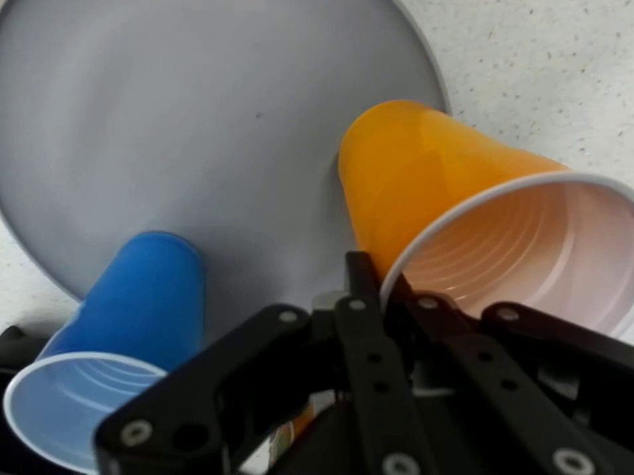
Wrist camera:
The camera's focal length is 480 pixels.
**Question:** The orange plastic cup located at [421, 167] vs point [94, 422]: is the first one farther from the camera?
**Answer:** No

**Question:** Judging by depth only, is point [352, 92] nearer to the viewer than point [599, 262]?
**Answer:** No

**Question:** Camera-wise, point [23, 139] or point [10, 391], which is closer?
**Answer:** The closer one is point [10, 391].

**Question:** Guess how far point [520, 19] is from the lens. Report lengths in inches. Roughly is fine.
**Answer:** 10 inches from the camera.

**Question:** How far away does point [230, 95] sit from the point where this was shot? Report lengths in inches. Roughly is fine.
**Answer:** 10 inches from the camera.

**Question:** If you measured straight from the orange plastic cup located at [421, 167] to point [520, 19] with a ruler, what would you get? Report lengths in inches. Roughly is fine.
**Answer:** I'd say 6 inches.

